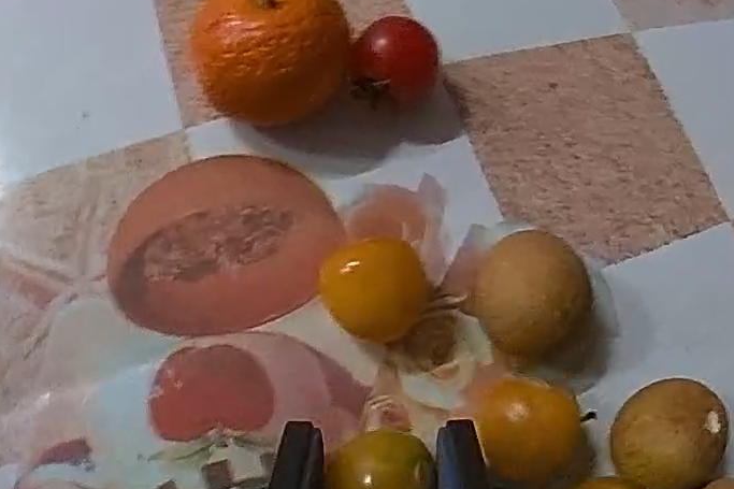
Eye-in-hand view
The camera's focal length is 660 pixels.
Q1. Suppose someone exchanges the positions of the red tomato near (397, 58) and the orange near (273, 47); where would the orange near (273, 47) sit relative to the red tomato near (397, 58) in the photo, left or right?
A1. Right.

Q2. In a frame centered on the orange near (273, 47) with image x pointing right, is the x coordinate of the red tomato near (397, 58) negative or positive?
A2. Positive.

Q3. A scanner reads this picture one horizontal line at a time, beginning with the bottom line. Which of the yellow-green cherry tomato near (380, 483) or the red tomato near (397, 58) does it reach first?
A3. The yellow-green cherry tomato.

